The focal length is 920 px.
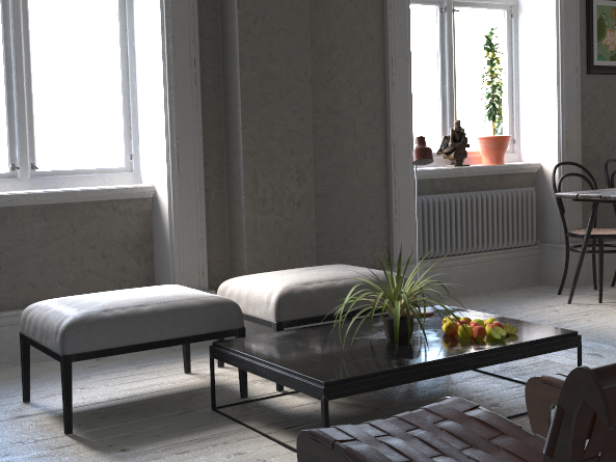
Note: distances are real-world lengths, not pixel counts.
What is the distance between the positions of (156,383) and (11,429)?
31.7 inches

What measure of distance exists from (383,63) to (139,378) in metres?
2.54

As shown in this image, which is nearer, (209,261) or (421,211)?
(209,261)

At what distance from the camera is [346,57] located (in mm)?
5595

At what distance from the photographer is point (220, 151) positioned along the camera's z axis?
16.9 ft

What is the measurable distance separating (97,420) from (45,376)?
2.86ft

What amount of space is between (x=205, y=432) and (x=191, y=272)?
1.58 m

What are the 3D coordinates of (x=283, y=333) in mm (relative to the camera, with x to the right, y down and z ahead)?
(-109, 445, 4009)

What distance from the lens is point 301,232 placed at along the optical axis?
5.26m

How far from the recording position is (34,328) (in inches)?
153

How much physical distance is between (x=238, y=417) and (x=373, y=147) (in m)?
2.44

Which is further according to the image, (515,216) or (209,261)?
(515,216)

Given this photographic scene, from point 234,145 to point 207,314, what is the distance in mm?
1404

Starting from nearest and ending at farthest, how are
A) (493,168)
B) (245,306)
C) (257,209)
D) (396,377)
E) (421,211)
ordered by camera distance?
(396,377), (245,306), (257,209), (421,211), (493,168)

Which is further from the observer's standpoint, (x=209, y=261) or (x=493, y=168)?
(x=493, y=168)

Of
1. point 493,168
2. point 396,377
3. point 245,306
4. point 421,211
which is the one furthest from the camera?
point 493,168

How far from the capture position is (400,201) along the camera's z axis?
19.2 ft

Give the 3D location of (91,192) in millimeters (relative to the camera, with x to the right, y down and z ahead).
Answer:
(-1165, -207, 4922)

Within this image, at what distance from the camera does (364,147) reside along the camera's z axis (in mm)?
5712

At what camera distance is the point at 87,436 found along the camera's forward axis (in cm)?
361

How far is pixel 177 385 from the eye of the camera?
4315 millimetres

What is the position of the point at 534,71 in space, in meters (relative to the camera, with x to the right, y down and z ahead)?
(1.67, -1.18, 6.79)

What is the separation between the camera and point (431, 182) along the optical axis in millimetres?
6318
